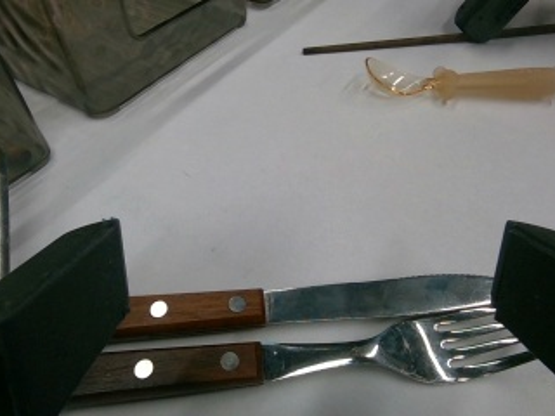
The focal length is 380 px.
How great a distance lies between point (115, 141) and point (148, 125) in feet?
0.065

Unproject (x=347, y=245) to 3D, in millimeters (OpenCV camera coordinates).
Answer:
(30, 16, 164)

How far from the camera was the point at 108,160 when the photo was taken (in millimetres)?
189

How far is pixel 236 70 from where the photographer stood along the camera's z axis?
24.6 centimetres

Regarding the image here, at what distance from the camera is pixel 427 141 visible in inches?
8.31

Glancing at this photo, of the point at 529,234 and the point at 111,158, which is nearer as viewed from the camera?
the point at 529,234

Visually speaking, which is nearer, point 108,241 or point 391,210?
point 108,241

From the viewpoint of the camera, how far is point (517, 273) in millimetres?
79

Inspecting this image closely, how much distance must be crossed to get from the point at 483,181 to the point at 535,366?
93mm

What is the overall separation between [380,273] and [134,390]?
0.329ft

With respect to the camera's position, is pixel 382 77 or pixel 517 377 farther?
pixel 382 77

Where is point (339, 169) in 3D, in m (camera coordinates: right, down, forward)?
(0.032, -0.020, 0.193)

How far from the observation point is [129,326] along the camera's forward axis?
127 millimetres

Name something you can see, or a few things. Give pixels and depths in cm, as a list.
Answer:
- wood-handled knife (299, 304): 13.9 cm

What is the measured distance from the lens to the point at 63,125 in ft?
0.666

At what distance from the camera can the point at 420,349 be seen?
0.131 meters

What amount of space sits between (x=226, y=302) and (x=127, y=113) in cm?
13.5

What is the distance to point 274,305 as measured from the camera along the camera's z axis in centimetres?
13.8
